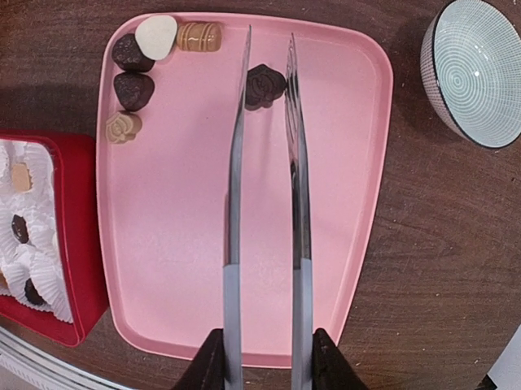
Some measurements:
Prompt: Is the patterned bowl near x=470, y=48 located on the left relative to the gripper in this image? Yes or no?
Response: No.

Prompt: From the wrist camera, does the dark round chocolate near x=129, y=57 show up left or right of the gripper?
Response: Left.

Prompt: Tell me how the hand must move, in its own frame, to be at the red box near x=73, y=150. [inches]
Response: Left by 5.5 inches, up by 1.9 inches and forward by 4.0 inches.

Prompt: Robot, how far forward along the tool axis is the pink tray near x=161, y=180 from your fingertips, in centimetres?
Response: 12.9 centimetres.

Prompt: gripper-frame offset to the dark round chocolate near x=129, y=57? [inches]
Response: Left by 3.9 inches, up by 4.3 inches and forward by 5.1 inches.

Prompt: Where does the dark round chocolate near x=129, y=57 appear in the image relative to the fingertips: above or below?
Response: Above.

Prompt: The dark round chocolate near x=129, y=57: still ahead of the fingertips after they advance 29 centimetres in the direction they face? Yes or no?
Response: No.

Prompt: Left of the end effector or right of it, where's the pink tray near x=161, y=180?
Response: Left.

